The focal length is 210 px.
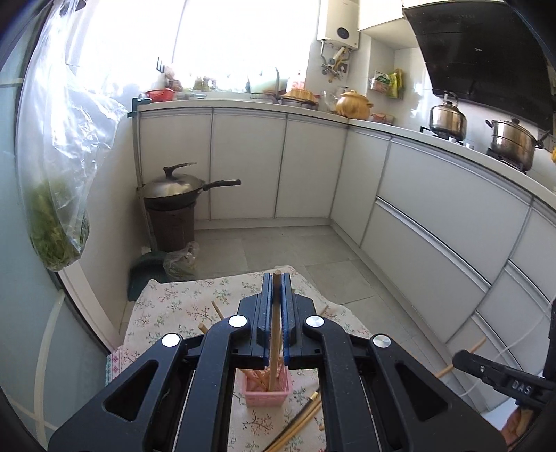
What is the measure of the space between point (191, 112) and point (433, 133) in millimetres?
1274

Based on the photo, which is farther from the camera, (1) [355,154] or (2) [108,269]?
(1) [355,154]

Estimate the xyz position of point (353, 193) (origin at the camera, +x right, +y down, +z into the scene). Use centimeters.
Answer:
(45.1, -20.0, 122.1)

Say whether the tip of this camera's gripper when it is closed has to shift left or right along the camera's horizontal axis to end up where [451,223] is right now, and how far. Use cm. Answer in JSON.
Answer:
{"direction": "right", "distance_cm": 64.4}

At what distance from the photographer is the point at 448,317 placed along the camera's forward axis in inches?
23.03

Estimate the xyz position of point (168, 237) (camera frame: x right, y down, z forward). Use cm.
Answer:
(-53.4, 5.2, 94.5)

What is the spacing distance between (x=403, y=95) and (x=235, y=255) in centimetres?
169.7

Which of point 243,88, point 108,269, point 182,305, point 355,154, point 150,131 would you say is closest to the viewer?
point 182,305

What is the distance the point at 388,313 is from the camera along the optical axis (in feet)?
2.828

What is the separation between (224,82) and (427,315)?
1.942 meters

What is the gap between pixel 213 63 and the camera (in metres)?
1.245

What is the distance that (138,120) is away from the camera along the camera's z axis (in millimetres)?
841

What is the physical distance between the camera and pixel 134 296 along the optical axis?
75.5 cm

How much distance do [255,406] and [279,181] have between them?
114.2cm

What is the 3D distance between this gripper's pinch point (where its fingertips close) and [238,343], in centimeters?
6.1

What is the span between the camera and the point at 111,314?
1.818 feet

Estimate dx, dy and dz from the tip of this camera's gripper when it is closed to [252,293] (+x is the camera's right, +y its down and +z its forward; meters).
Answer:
(-0.069, 0.144, 0.426)

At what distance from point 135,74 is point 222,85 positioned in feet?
2.776

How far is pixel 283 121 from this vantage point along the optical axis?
42.69 inches

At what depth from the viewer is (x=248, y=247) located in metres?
1.232

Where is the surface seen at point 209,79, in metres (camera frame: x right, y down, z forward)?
(-0.529, -1.135, 1.304)

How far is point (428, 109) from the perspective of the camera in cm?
105.2

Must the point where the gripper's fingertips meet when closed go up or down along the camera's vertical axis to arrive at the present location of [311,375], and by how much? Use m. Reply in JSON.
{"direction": "down", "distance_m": 0.275}

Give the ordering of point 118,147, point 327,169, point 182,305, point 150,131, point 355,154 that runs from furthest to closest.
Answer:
point 327,169
point 355,154
point 150,131
point 118,147
point 182,305

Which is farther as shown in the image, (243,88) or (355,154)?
(243,88)

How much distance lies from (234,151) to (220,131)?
0.442ft

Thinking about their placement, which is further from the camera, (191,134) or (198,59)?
(198,59)
